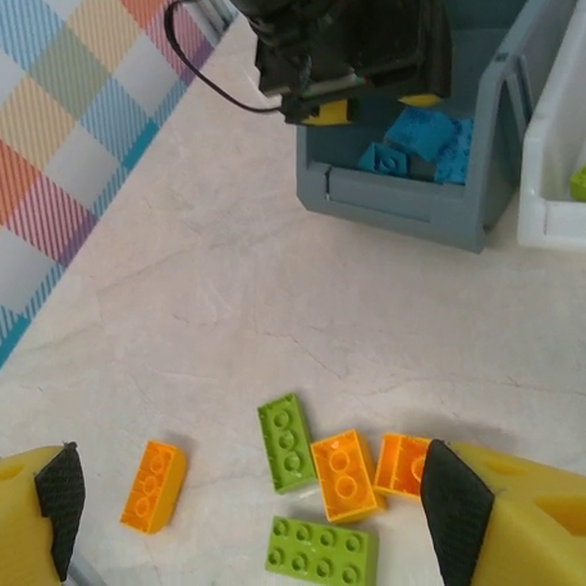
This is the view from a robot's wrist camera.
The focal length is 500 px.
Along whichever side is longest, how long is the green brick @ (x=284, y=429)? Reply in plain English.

close to 6 cm

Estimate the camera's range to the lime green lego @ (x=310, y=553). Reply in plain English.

Its depth is about 30 cm.

